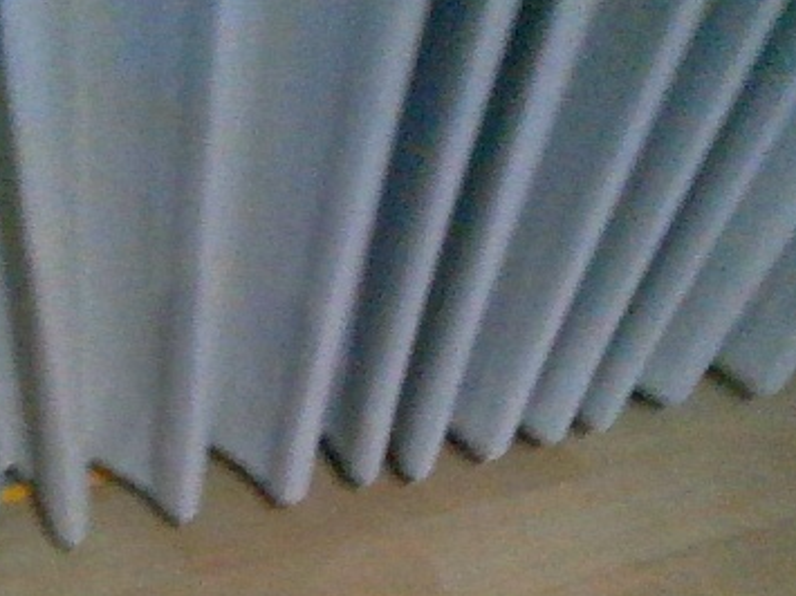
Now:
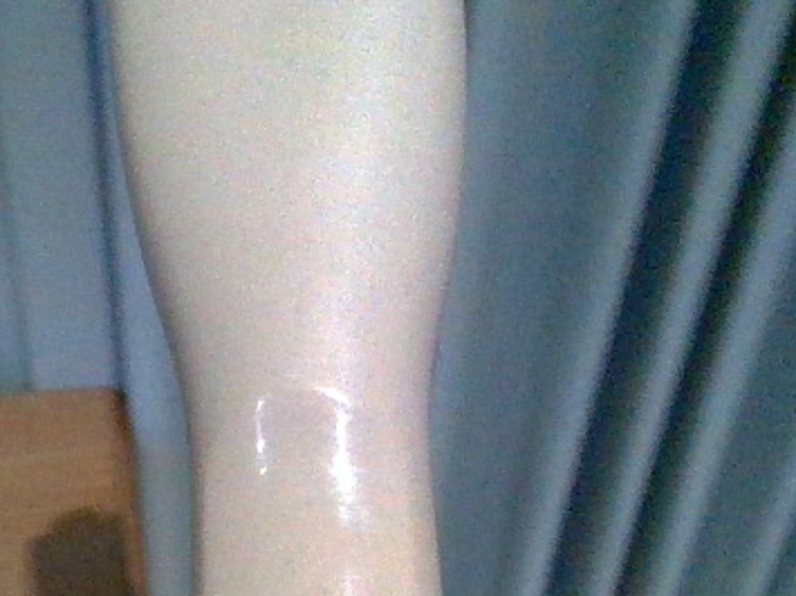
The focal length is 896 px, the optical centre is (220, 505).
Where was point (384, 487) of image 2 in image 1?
moved
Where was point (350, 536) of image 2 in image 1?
moved
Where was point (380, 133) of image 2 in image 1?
out of view
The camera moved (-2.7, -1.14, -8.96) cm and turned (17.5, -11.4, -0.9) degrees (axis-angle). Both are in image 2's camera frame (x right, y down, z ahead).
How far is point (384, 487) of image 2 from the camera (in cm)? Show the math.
In image 1: it moved, so can't triangulate
Depth ≈ 7.9 cm
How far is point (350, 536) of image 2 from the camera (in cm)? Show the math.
In image 1: it moved, so can't triangulate
Depth ≈ 7.5 cm
